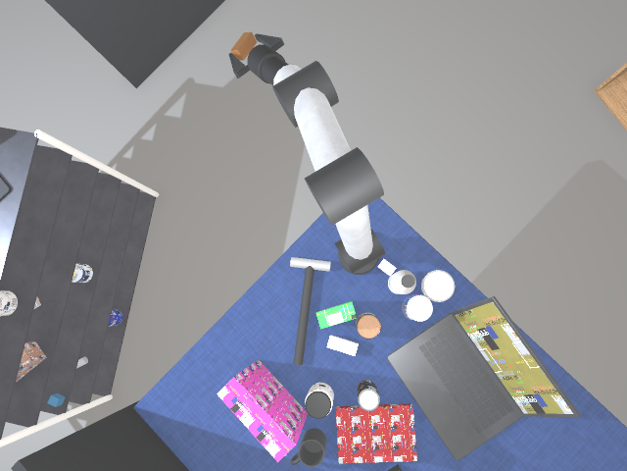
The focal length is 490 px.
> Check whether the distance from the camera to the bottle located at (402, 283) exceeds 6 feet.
No
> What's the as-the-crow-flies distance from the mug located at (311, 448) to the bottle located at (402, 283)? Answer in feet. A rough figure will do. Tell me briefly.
About 2 feet.
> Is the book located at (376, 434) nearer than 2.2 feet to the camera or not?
No
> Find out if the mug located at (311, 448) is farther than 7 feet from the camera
No
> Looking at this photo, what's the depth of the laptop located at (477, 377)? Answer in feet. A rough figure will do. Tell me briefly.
That's 4 feet.
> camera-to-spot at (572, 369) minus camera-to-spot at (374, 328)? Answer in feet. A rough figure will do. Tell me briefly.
It's 2 feet deeper.
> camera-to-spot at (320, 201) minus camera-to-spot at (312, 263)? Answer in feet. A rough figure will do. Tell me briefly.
Something like -2 feet.
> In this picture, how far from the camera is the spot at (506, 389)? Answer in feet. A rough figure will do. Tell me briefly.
4 feet.
